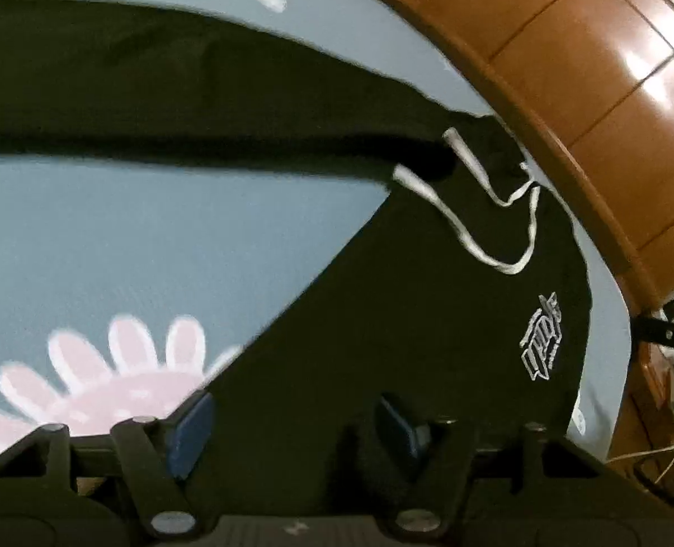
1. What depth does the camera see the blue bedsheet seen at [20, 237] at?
144 millimeters.
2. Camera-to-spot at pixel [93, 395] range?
134 millimeters.
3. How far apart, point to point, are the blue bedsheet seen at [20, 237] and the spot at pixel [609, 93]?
962 millimeters.
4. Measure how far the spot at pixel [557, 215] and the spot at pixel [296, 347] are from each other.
505 millimeters.
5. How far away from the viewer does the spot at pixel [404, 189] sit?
331 millimeters.
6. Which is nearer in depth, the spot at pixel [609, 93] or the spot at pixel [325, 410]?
The spot at pixel [325, 410].
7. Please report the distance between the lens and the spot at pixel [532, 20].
726 millimeters.
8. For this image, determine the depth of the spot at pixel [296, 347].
197 millimeters.
